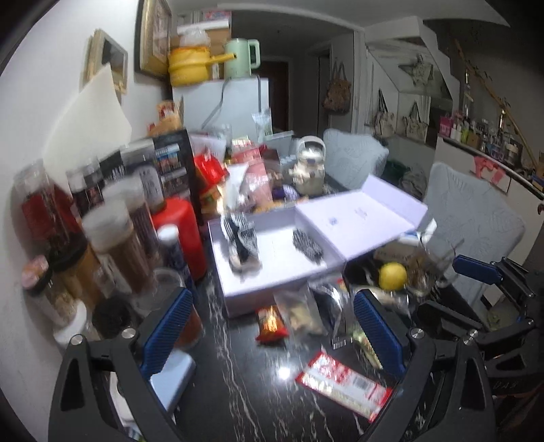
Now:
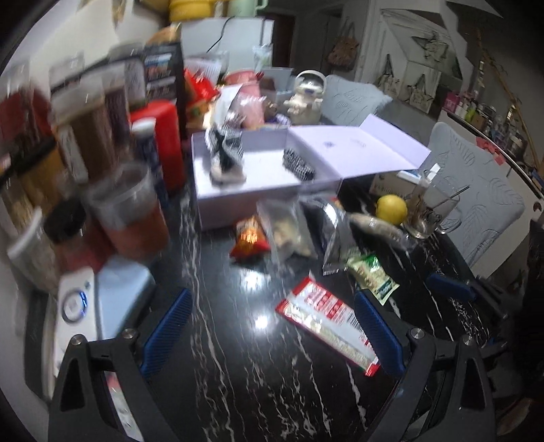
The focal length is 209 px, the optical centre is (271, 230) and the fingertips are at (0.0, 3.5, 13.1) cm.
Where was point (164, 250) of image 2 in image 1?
[199, 337]
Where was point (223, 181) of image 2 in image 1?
[242, 269]
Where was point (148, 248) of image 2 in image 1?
[186, 337]
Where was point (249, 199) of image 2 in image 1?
[266, 292]
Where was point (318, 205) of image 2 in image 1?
[325, 291]
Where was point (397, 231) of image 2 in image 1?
[397, 299]
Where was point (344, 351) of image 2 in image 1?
[350, 405]
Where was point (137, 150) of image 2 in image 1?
[166, 255]
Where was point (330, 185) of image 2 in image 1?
[336, 268]
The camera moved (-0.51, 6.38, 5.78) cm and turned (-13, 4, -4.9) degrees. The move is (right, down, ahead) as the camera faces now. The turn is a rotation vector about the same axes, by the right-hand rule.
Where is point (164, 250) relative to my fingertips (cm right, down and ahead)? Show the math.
Same point in image 1: (199, 337)
Lens distortion: too large to triangulate
Depth by eye ≈ 24.8 cm
Right of the camera ≈ -14.0 cm
Down from the camera ≈ 2.7 cm
From the fingertips = (right, down, depth) - fingertips = (-14.0, 2.7, 24.8) - (0.0, 3.5, 13.1) = (-14.0, -0.8, 11.7) cm
Between the fingers? no
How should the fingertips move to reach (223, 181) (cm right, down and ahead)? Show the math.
Same point in image 1: (242, 269)
Lens distortion: too large to triangulate
Depth by eye ≈ 35.0 cm
Right of the camera ≈ -8.2 cm
Down from the camera ≈ -8.4 cm
From the fingertips = (right, down, depth) - fingertips = (-8.2, -8.4, 35.0) - (0.0, 3.5, 13.1) = (-8.2, -11.9, 21.9) cm
Between the fingers? no
